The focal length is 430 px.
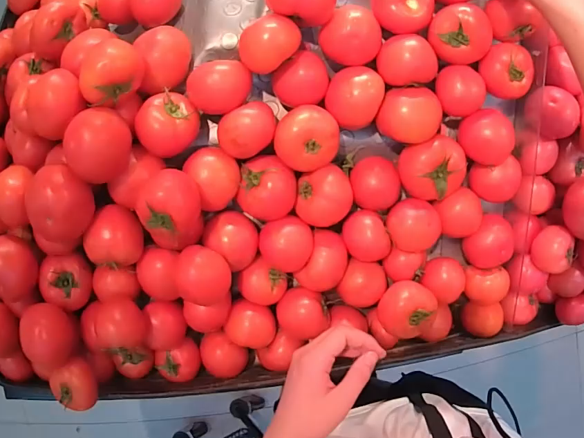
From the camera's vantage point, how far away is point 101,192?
18.61 inches

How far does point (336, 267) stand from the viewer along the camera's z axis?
0.526 m

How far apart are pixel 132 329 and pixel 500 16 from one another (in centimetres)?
56.2

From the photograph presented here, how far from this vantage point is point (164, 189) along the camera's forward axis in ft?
1.365

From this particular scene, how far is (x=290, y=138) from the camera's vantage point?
1.494 ft

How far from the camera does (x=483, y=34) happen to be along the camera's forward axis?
428 millimetres

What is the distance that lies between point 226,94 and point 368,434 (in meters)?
0.442

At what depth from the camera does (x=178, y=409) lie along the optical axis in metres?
1.348

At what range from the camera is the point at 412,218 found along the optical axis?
0.510 meters

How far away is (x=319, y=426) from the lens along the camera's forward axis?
375mm

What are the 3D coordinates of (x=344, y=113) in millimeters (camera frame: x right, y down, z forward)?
(56, -119, 469)

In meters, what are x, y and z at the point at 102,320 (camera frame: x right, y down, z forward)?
(-0.231, 0.113, 0.459)

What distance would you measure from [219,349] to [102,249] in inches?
7.98

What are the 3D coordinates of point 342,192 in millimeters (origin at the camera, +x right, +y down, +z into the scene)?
(60, -31, 498)

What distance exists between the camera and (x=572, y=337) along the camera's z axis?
1.466 m

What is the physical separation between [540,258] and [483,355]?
107.5 cm
